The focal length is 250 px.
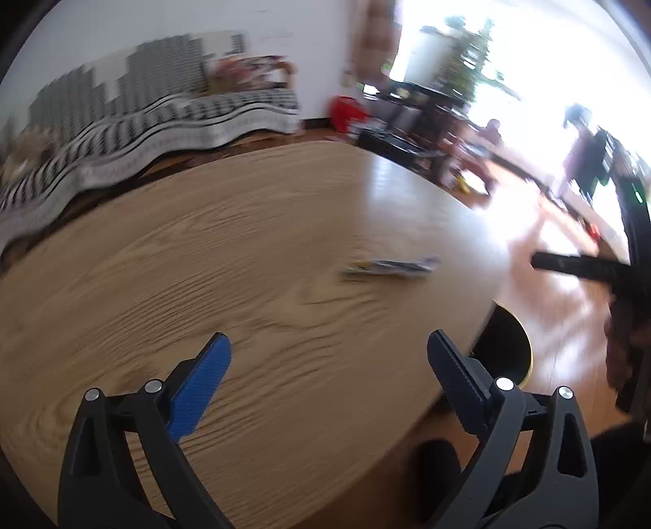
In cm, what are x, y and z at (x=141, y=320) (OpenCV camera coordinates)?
(-18.7, 5.7, 19.7)

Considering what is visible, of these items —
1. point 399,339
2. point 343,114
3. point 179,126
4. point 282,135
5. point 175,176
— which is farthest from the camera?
point 343,114

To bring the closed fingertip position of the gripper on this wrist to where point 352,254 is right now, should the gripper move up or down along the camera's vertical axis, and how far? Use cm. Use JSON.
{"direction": "up", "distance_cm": 4.7}

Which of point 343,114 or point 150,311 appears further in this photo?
point 343,114

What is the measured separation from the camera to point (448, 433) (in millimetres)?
508

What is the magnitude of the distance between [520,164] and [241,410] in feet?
11.943

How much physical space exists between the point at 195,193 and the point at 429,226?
14.83 inches

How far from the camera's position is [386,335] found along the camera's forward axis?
223 millimetres

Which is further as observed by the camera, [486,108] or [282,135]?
[486,108]

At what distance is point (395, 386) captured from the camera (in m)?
0.188

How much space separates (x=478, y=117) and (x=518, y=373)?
3.029 metres

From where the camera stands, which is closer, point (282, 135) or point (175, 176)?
point (175, 176)

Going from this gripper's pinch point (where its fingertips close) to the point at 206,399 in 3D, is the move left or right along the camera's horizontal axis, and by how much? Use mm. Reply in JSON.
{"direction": "left", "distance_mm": 46}

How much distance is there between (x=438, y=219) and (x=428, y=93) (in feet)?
4.633

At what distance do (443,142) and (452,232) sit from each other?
56.12 inches

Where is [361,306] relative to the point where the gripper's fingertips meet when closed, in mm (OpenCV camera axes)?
(34, 7, 113)

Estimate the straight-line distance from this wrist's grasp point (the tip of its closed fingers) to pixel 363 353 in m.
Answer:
0.095

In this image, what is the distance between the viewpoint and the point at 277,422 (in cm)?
15.8

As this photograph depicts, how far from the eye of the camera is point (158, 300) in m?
0.217

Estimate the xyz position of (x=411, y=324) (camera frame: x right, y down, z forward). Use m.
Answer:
(0.084, 0.060, 0.234)

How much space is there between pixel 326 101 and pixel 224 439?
249.7 centimetres

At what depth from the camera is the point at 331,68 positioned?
178.1 centimetres

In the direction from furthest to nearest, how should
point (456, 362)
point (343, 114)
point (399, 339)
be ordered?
point (343, 114) → point (399, 339) → point (456, 362)

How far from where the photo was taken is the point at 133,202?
0.334 metres

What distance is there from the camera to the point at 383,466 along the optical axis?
1.481 ft

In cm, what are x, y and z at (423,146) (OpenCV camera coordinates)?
(57.8, -70.4, 130.8)

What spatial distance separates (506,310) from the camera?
1.625ft
